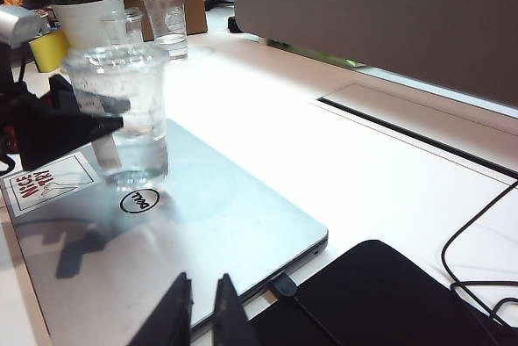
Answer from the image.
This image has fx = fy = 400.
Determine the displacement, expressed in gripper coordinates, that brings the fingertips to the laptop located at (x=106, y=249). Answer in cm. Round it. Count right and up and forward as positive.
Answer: [-12, -19, 19]
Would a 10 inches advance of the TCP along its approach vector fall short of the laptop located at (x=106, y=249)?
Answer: no
